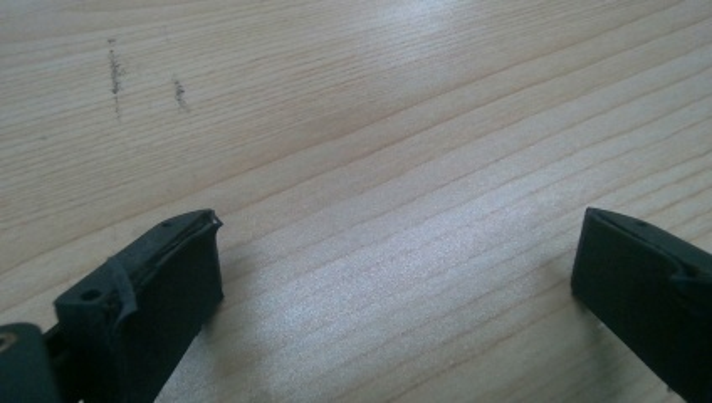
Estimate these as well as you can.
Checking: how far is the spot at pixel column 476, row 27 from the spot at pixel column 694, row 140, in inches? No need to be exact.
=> Best guess: 3 inches.
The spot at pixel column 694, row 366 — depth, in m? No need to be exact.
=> Close to 0.06 meters.
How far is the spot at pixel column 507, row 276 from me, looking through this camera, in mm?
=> Its depth is about 101 millimeters.
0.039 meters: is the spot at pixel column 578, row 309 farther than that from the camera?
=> yep
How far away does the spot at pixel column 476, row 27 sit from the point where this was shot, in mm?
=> It's about 143 millimeters away.
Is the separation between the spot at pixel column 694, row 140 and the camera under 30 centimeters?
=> yep
